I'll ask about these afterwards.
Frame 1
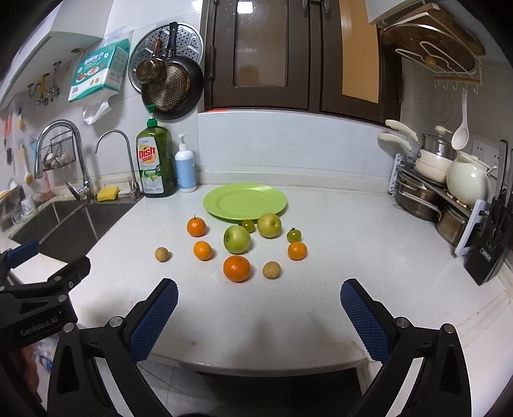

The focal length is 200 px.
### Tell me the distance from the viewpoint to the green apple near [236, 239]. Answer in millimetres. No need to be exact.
340

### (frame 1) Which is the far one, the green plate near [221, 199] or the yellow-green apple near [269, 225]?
green plate

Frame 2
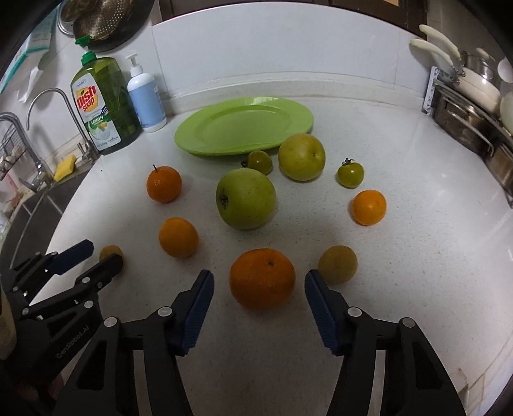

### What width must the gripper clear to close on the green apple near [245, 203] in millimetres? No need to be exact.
49

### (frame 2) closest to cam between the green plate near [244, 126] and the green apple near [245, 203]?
green apple

